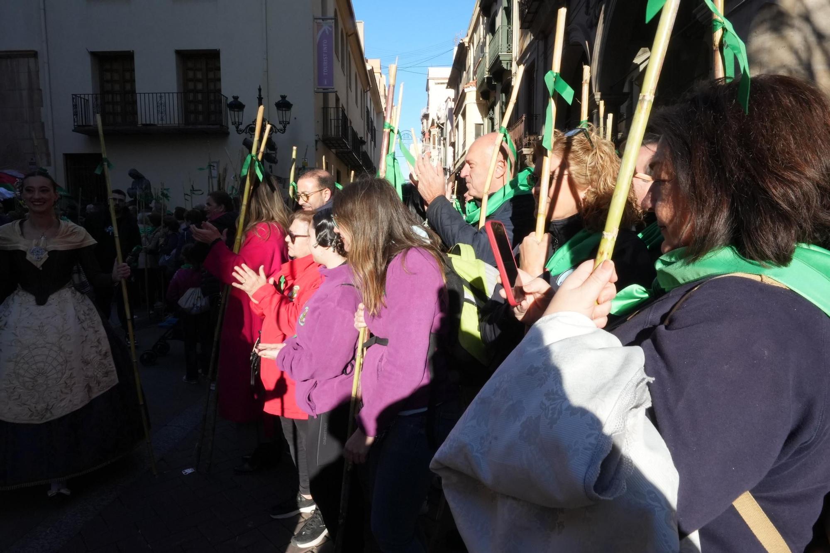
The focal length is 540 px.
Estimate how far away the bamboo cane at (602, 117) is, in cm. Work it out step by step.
Endpoints: (601, 99), (601, 136)
True size ≈ 22.2 cm
Apparent size = 136 − 99 = 37 px
Depth = focal length × true size / apparent size = 540 × 22.2 / 37 = 324.0 cm
